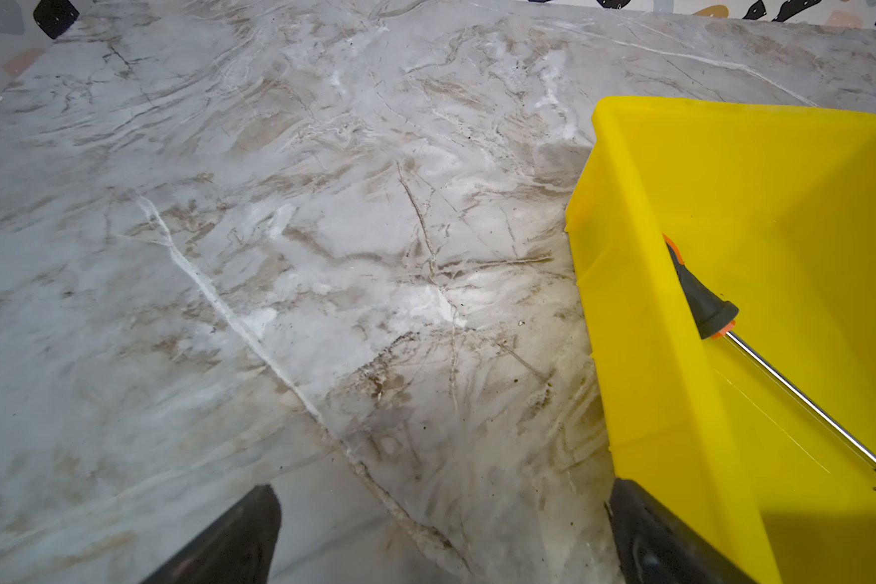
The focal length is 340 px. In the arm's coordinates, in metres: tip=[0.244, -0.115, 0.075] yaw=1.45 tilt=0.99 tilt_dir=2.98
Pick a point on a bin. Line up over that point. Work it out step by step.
Bin: at (789, 195)
Where the gripper would land: (433, 512)
Gap right in the picture: about 0.234 m
Gap up in the picture: about 0.170 m
Picture right, in the arm's axes = (cos(yaw), sin(yaw)) = (cos(1.45), sin(1.45)) = (0.121, 0.993)
Picture up, in the arm's axes = (-sin(yaw), cos(yaw)) = (-0.993, 0.121)
Move = gap right * picture right + gap up * picture up = 0.234 * (0.121, 0.993) + 0.170 * (-0.993, 0.121) = (-0.140, 0.253) m
Goal = tip + move = (0.244, -0.115) + (-0.140, 0.253) = (0.104, 0.138) m
Distance to move = sqrt((-0.140)^2 + 0.253^2) = 0.289 m
Lined up before moving (within 0.02 m)? 0.289 >= 0.02, so no
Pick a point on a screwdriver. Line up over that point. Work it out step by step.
Screwdriver: at (712, 312)
Where the gripper would land: (433, 512)
Gap right in the picture: about 0.150 m
Gap up in the picture: about 0.088 m
Picture right, in the arm's axes = (cos(yaw), sin(yaw)) = (cos(1.45), sin(1.45)) = (0.121, 0.993)
Picture up, in the arm's axes = (-sin(yaw), cos(yaw)) = (-0.993, 0.121)
Move = gap right * picture right + gap up * picture up = 0.150 * (0.121, 0.993) + 0.088 * (-0.993, 0.121) = (-0.069, 0.160) m
Goal = tip + move = (0.244, -0.115) + (-0.069, 0.160) = (0.175, 0.045) m
Distance to move = sqrt((-0.069)^2 + 0.160^2) = 0.174 m
Lined up before moving (within 0.02 m)? 0.174 >= 0.02, so no
